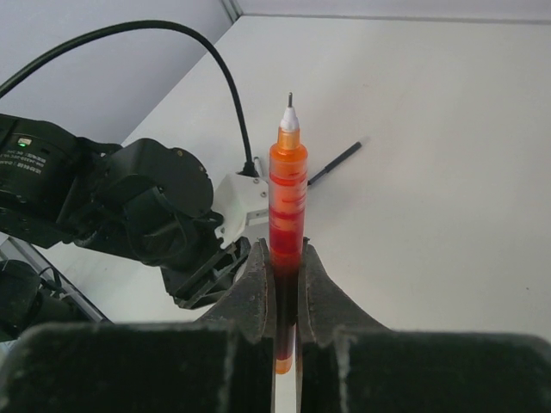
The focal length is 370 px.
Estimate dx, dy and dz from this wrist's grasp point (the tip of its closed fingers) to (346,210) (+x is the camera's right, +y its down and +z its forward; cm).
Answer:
(9.0, -1.2, 34.1)

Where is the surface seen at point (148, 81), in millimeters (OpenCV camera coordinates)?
(-294, -292, 875)

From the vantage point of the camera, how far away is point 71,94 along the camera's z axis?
2.509ft

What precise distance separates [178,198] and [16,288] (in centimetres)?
34.7

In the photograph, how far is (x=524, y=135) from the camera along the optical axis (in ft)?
1.48

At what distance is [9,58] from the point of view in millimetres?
673

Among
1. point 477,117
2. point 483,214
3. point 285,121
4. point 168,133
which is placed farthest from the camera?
point 168,133

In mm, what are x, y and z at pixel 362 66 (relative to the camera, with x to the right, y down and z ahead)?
(155, -247, 646)

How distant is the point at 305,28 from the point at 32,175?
2.252 feet

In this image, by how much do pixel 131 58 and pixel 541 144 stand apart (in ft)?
2.61

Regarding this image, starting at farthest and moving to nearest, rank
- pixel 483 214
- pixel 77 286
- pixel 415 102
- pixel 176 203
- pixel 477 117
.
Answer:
pixel 77 286
pixel 415 102
pixel 477 117
pixel 483 214
pixel 176 203

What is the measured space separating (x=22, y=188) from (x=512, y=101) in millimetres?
556

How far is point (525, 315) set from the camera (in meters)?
0.34

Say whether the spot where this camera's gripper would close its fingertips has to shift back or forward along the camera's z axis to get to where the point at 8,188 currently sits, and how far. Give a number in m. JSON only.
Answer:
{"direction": "forward", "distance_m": 0.090}

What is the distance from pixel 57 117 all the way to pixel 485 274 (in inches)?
31.37

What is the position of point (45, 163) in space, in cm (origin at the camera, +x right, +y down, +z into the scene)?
(-15.5, -2.9, 25.6)

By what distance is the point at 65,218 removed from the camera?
26.7cm

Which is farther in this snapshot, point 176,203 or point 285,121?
point 176,203

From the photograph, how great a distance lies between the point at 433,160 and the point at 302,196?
0.44 meters

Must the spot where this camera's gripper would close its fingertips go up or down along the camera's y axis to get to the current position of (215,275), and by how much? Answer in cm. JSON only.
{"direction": "down", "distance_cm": 5.1}

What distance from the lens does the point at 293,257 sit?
4.34 inches

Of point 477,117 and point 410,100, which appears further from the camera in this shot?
point 410,100

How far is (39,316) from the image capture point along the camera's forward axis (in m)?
0.51

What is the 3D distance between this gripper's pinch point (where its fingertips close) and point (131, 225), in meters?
0.17

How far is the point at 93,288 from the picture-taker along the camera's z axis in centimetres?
59.2

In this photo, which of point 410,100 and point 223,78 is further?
point 223,78

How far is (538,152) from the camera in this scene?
43.0 cm
